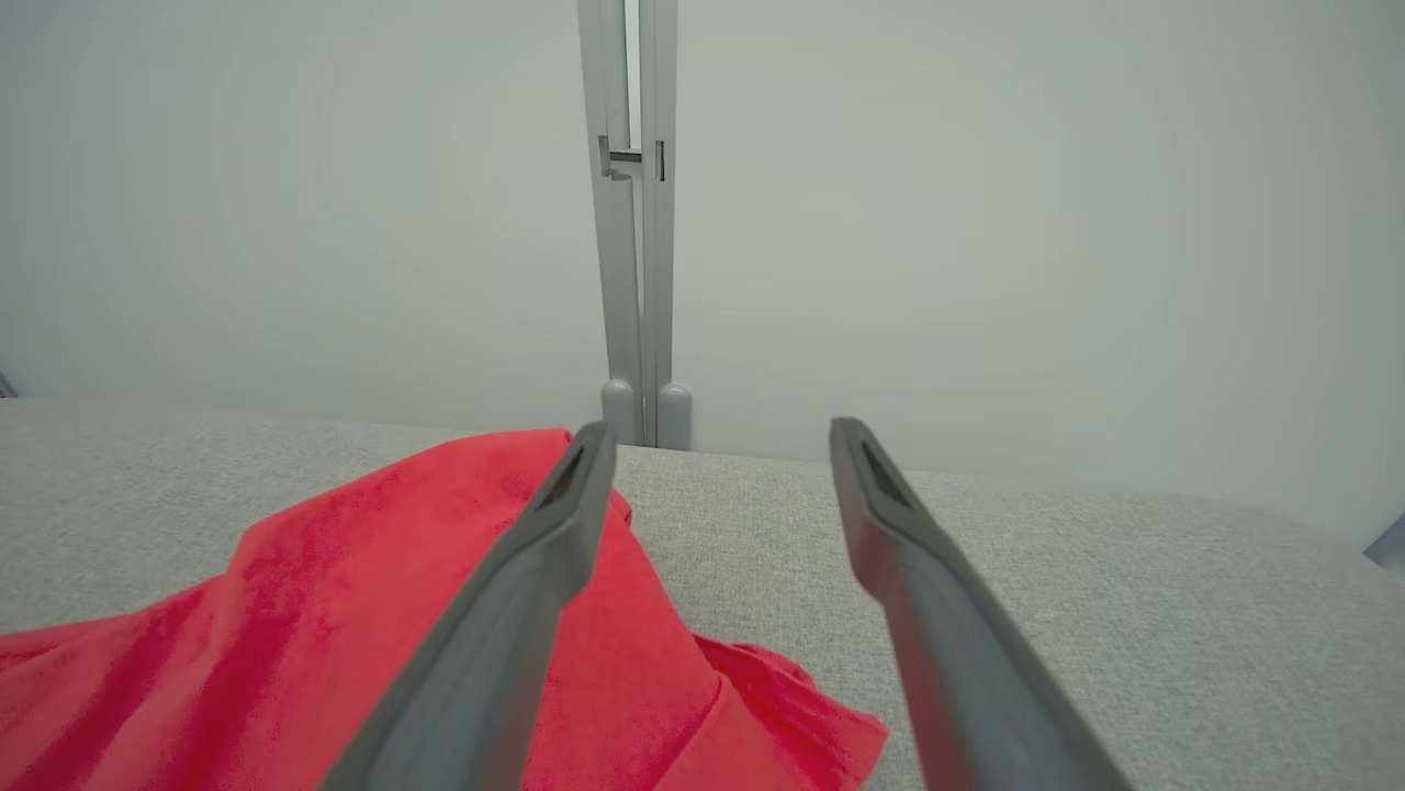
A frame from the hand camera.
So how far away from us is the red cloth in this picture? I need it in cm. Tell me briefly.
The distance from the camera to the red cloth is 16.7 centimeters.

